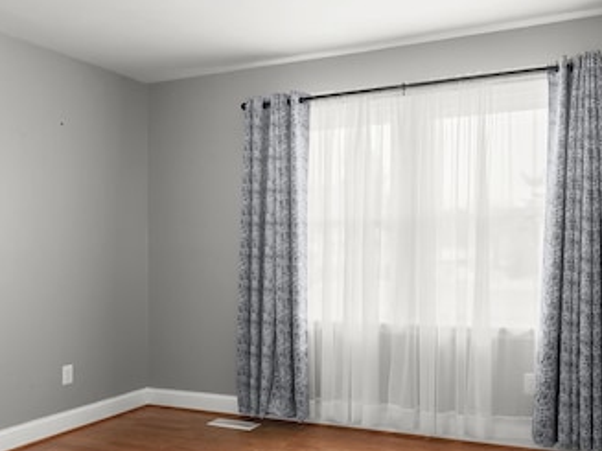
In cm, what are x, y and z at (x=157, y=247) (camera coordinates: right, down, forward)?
(-118, 19, 509)

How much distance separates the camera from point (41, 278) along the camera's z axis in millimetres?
4197

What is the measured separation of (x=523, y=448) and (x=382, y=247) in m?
1.55

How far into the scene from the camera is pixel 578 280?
3.46m

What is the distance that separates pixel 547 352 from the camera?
3528 mm

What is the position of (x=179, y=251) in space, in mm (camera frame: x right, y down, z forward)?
(-976, 214, 4991)

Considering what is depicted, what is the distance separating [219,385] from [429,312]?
1.81 m

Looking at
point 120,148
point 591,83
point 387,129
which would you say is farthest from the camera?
point 120,148

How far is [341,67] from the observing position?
4.42 m

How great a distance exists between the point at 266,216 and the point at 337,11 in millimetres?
1526

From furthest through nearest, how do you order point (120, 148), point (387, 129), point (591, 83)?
point (120, 148), point (387, 129), point (591, 83)

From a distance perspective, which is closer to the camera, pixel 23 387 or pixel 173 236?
pixel 23 387

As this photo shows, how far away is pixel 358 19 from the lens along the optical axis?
3771 mm

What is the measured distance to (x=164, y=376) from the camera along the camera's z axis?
5012 mm

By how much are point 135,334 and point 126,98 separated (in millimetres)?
1891

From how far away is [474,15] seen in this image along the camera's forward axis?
3701 mm

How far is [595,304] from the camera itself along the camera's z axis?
341 centimetres

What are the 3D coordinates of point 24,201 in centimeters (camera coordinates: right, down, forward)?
(-181, -15, 410)

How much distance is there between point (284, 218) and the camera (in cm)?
444

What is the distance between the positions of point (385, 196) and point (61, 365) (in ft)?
8.33

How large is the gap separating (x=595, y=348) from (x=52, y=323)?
3483mm

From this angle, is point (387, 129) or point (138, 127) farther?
point (138, 127)

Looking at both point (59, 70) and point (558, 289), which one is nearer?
point (558, 289)
